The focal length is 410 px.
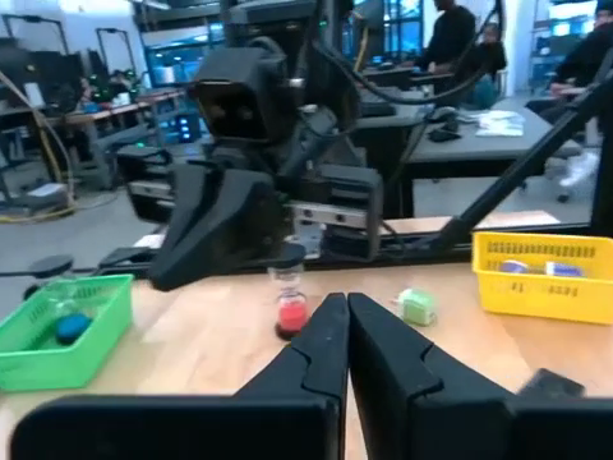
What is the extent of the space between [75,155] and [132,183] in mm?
4279

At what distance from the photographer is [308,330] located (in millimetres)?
82

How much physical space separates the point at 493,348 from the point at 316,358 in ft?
1.31

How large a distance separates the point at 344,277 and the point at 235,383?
0.740 ft

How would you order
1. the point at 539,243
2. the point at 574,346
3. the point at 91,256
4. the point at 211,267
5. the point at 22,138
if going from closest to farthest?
the point at 211,267 < the point at 574,346 < the point at 539,243 < the point at 91,256 < the point at 22,138

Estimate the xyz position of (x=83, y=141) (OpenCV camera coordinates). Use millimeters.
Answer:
(-2132, -849, 3935)

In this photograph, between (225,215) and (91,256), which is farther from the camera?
(91,256)

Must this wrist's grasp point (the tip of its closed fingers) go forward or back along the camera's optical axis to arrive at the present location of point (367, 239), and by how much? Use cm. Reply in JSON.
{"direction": "forward", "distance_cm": 13.3}

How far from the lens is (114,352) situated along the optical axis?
46.7 centimetres

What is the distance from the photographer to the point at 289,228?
26.1cm

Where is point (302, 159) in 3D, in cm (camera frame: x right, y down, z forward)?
(-0.3, -4.8, 28.0)

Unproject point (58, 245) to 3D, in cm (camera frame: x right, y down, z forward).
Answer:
(-183.3, 11.8, 302.5)

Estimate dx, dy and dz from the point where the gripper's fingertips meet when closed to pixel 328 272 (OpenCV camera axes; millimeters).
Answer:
(22, 41, 478)

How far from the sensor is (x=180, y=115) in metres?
4.43

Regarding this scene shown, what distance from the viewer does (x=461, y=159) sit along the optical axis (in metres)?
0.88

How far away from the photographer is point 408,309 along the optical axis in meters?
0.46

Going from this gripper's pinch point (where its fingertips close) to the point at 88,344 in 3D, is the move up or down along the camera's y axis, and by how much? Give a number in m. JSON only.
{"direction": "down", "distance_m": 0.096}

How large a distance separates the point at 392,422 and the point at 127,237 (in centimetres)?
324.4

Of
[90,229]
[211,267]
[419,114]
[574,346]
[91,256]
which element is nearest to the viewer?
[211,267]

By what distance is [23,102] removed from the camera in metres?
3.45

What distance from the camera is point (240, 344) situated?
1.500 feet

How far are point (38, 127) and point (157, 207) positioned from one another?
4034 millimetres

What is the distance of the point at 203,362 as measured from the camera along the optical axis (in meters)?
0.43

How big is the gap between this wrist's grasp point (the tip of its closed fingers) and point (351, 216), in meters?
0.13

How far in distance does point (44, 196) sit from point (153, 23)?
2.06 meters

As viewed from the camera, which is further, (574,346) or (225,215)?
(574,346)

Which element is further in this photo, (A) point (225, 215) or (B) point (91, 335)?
(B) point (91, 335)
